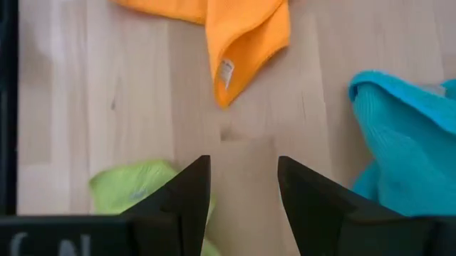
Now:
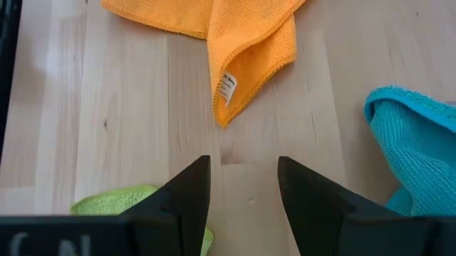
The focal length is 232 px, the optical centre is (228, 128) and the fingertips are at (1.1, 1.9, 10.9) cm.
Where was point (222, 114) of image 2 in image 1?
[223, 96]
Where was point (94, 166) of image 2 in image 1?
[106, 144]
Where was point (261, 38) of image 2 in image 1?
[256, 25]
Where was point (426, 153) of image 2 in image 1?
[397, 130]
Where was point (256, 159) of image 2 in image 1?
[252, 137]
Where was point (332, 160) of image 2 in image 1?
[318, 137]
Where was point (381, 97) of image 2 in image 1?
[363, 80]
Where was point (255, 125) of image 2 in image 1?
[252, 105]
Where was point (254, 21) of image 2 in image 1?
[249, 8]
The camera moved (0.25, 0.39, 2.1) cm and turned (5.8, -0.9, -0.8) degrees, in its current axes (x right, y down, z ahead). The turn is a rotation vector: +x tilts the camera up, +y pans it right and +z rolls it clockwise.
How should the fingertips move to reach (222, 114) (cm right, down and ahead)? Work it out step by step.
Same point in image 1: (223, 96)
Lens distortion: small
Corrected for the turn = (223, 96) rotated by (-5.8, 0.9, 0.8) degrees = (227, 120)
Disparity in y = 120 - 114 = 6 px, too small to triangulate
Estimated depth ≈ 19.0 cm
Right of the camera = (x - centre x) · depth / focal length = (222 - 228) · 19.0 / 232 = -0.5 cm
Down from the camera = (y - centre y) · depth / focal length = (114 - 128) · 19.0 / 232 = -1.1 cm
Offset = (right, down, depth) - fingertips = (-0.5, -1.1, 19.0) - (1.1, 1.9, 10.9) = (-1.6, -3.0, 8.1) cm
Between the fingers? no
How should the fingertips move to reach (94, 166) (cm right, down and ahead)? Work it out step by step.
Same point in image 1: (106, 144)
Lens distortion: small
Corrected for the turn = (106, 144) rotated by (-5.8, 0.9, 0.8) degrees = (109, 166)
Disparity in x = 109 - 94 = 15 px
Pixels from centre = 109 - 228 = -119 px
Depth = (focal length · move right - pixels from centre · move ahead) / disparity = (232 · 0.25 - (-119) · 2.1) / 15 = (58 - (-249.9)) / 15 = 307.9 / 15 = 20.5 cm
Right of the camera ≈ -12.0 cm
Down from the camera ≈ 3.4 cm
Offset = (right, down, depth) - fingertips = (-12.0, 3.4, 20.5) - (1.1, 1.9, 10.9) = (-13.1, 1.5, 9.6) cm
Between the fingers? no
